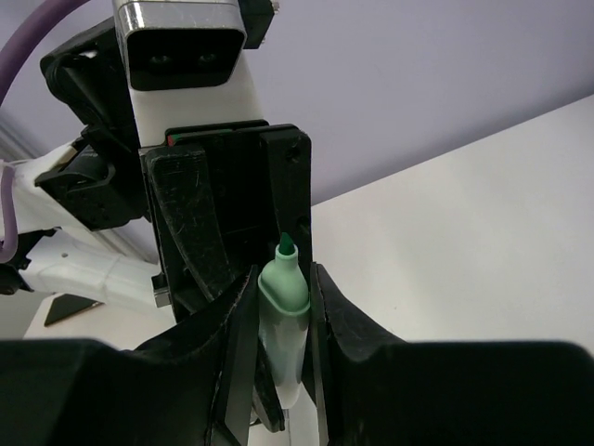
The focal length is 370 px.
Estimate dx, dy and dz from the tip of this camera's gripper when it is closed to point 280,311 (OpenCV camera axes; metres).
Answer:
(-0.001, 0.011, -0.022)

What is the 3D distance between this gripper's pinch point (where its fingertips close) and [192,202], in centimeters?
4.8

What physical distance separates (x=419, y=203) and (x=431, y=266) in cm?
12.3

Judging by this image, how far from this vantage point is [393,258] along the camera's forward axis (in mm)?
530

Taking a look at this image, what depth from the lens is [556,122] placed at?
580 mm

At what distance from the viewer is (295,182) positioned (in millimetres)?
170

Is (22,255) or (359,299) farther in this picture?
(359,299)

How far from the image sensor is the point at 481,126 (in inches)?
24.93

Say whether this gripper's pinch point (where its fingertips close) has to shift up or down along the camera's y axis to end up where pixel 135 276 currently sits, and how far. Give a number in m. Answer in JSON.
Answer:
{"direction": "down", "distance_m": 0.039}

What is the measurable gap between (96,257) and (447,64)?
1.844 ft

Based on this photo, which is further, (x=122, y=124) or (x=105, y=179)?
(x=105, y=179)

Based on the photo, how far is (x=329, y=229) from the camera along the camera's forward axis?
0.626 meters

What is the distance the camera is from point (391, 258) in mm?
531

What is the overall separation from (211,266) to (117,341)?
598 millimetres

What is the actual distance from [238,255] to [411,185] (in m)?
0.489

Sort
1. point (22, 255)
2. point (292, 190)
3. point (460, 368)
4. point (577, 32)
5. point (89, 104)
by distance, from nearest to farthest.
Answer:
point (460, 368), point (292, 190), point (89, 104), point (22, 255), point (577, 32)

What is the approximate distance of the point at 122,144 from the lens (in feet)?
0.781

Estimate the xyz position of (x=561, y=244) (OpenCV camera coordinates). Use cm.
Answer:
(32.0, 2.3, 44.1)

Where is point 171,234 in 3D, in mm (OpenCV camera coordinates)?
(-58, 4, 166)

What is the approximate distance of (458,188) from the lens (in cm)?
56.8

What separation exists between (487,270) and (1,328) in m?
0.983

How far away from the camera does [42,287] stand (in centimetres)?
41.2

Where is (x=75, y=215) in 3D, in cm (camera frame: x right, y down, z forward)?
(-16.7, -0.8, 27.2)

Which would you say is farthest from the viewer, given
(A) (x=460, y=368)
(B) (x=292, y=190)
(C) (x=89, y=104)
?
(C) (x=89, y=104)

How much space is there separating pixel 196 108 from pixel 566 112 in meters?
0.647

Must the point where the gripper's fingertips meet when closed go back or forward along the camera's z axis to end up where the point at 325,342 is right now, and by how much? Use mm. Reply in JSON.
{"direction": "back", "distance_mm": 67}

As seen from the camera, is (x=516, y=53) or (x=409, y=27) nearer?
(x=409, y=27)
